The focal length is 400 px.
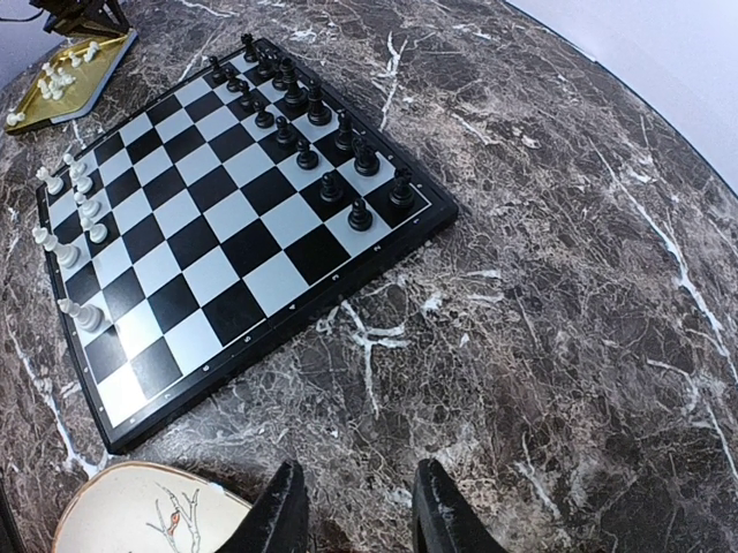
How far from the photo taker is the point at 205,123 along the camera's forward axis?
302 millimetres

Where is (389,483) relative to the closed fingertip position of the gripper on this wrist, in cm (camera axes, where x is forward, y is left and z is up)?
(11.2, -1.7, -6.6)

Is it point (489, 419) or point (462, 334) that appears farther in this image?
point (462, 334)

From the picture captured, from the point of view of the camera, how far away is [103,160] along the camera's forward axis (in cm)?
30.0

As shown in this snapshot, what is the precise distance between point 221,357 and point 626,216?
31.0 centimetres

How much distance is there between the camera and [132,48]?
0.406 metres

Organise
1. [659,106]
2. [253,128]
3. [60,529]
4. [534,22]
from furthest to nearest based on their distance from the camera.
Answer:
[534,22]
[659,106]
[253,128]
[60,529]

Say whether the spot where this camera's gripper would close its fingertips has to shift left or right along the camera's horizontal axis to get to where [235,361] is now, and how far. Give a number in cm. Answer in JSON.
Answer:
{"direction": "left", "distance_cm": 7.3}

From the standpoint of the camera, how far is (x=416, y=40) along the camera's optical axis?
0.352 meters

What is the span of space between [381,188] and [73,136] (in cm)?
36.2

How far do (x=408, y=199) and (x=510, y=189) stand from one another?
0.085 meters

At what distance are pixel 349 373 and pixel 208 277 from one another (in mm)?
110

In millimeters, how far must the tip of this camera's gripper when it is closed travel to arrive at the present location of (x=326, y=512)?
137

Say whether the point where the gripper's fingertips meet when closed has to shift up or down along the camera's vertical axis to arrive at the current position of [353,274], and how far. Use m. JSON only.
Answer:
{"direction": "up", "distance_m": 0.054}

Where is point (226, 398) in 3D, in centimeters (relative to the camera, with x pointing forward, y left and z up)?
(23.1, 8.3, -7.5)

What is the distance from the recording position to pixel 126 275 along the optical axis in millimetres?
251

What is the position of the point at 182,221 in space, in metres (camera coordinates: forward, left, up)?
(0.264, 0.126, 0.040)

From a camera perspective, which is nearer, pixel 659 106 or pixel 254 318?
pixel 254 318

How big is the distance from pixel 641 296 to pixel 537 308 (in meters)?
0.088

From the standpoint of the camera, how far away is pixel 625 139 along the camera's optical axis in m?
0.290

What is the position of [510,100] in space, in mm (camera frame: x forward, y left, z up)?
(312, -135, 158)

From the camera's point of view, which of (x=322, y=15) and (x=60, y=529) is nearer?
(x=60, y=529)

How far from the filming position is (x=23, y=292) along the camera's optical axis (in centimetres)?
27.3

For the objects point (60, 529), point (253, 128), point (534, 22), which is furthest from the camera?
point (534, 22)

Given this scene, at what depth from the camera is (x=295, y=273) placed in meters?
0.242

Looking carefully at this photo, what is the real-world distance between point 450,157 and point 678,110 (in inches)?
11.25

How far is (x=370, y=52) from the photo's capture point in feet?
1.142
